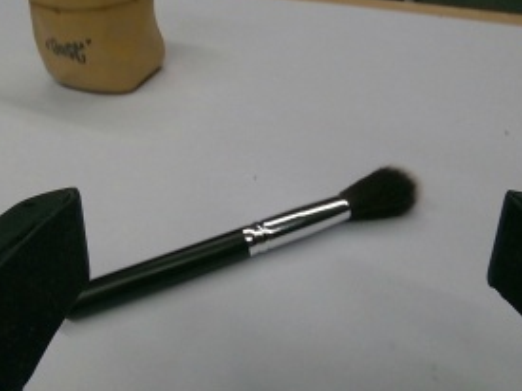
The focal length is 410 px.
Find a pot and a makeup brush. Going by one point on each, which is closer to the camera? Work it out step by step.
Pot: pixel (97, 21), depth: about 24.6 cm
Makeup brush: pixel (247, 238), depth: about 16.4 cm
Depths: 16.4 < 24.6
Answer: makeup brush
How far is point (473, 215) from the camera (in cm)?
18.3
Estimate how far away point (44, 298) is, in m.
0.070
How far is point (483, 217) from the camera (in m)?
0.182
